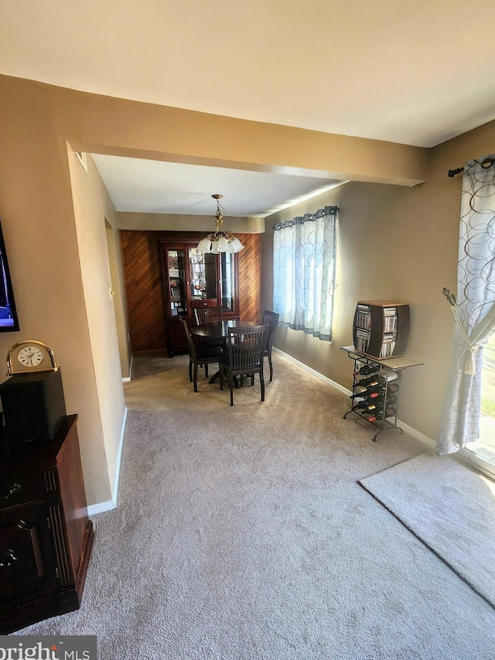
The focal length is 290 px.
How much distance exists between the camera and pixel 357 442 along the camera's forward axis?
2.60 m

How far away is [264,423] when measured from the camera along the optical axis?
292cm

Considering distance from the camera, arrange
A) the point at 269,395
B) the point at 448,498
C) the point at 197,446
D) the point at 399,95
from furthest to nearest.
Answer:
the point at 269,395 > the point at 197,446 > the point at 448,498 > the point at 399,95

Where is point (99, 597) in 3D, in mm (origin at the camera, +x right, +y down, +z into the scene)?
(-698, 1260, 1375)

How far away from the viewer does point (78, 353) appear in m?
1.62

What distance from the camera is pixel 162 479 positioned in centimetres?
216

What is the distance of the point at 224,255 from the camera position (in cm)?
518

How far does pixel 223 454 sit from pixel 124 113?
241cm

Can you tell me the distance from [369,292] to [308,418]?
4.81 feet

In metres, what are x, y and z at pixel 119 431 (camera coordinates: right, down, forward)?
(-1.12, 0.88, 2.52)

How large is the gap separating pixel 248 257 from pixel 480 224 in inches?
154

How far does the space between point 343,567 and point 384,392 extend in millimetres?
1471

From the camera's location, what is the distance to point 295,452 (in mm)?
2457

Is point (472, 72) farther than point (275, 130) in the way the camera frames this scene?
No

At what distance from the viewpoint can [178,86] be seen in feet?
4.69

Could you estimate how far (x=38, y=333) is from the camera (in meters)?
1.53

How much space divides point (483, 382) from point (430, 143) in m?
1.87

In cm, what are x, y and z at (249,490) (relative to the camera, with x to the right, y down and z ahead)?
(1, 112, 204)

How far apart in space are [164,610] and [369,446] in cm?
188

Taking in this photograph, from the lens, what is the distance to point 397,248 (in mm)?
2709

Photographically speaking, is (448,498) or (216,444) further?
(216,444)

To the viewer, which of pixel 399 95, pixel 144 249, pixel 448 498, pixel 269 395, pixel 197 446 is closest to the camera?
pixel 399 95
